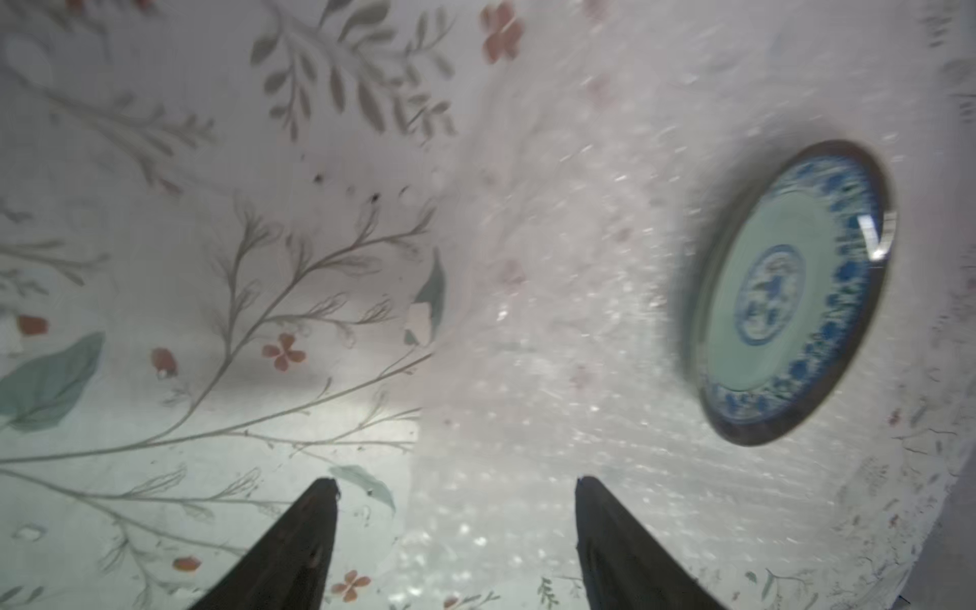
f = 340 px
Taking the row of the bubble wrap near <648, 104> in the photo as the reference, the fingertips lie below it.
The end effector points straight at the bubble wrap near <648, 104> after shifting 6.6 cm right and 9.2 cm up.
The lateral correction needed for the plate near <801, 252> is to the right.
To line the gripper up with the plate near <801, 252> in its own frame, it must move 3.0 cm up.
